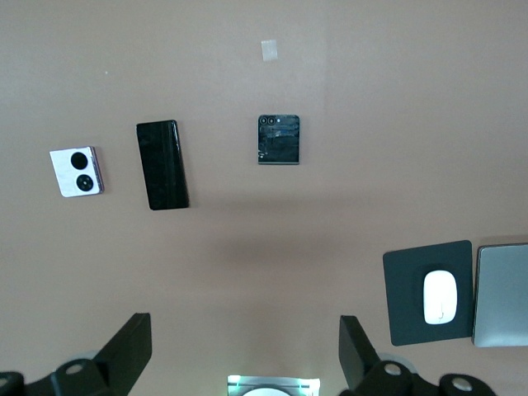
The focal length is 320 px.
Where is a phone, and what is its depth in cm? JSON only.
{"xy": [158, 139], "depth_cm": 55.4}
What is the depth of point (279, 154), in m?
0.56
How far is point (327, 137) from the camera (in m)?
0.55
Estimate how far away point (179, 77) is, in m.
0.54
